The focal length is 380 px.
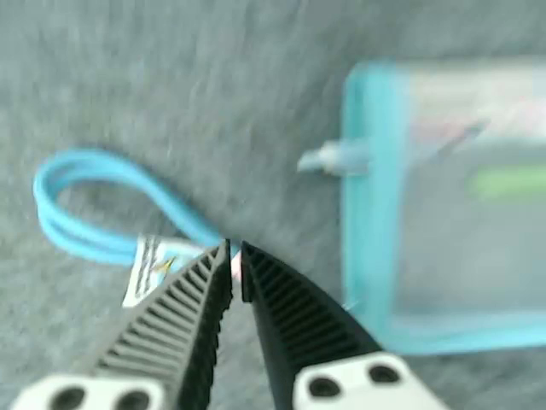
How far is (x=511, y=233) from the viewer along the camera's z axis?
176mm

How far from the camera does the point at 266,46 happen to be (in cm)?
17.1

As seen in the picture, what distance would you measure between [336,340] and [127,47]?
0.152 metres

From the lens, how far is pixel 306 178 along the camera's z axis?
0.574 feet

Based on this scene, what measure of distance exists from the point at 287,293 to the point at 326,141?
0.090 metres

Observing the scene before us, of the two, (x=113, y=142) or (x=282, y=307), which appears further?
(x=113, y=142)

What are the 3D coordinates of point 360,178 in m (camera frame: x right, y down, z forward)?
(0.040, -0.013, 0.172)

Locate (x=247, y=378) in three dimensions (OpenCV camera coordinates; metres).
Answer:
(-0.010, 0.080, 0.181)

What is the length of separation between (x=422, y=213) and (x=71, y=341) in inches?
6.81

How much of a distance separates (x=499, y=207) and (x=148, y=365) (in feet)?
0.537

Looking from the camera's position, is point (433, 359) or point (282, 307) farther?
point (433, 359)

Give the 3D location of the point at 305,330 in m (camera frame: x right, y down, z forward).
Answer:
(0.008, 0.029, 0.090)

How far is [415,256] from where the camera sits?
177 millimetres

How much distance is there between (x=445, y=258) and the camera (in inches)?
6.98

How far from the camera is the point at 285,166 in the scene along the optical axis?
0.175 meters

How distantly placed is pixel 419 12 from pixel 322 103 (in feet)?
0.186

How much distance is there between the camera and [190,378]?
0.079 metres

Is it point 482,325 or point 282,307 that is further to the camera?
point 482,325

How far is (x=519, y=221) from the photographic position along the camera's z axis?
176 mm

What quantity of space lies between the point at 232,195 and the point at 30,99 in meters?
0.100

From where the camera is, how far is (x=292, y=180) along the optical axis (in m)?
0.175
